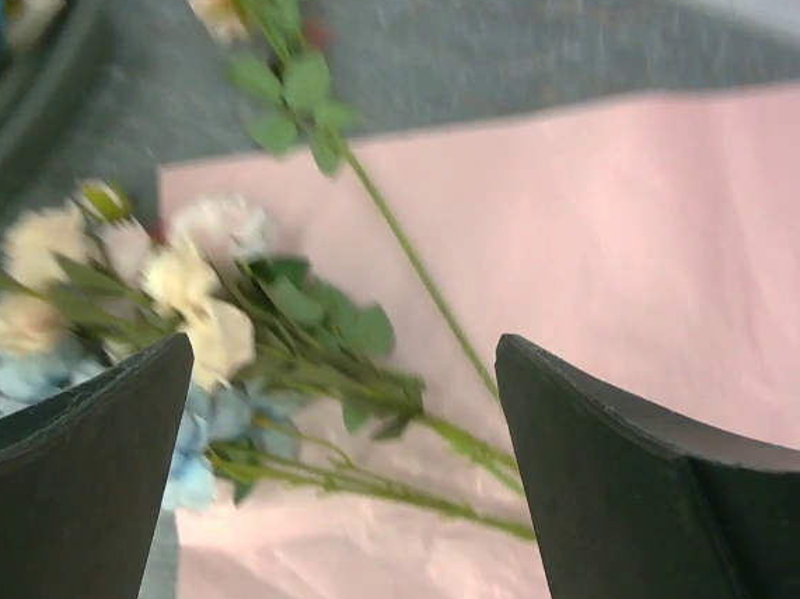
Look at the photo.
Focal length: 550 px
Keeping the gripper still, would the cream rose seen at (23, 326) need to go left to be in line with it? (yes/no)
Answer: No.
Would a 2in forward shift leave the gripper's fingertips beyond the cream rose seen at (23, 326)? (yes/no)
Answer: No.
